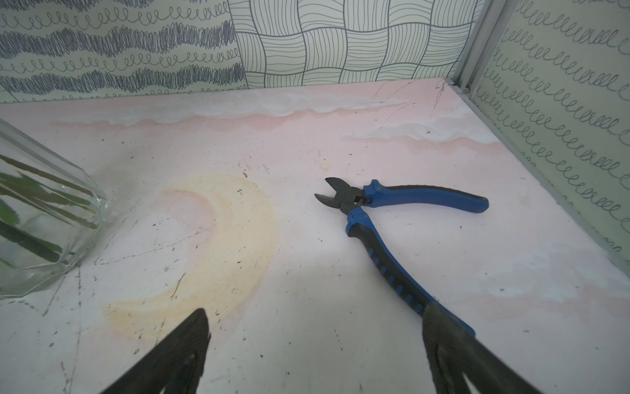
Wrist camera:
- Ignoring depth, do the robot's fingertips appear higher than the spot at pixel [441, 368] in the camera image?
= yes
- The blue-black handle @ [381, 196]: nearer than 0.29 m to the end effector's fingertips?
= yes
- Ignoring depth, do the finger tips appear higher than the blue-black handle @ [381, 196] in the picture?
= no
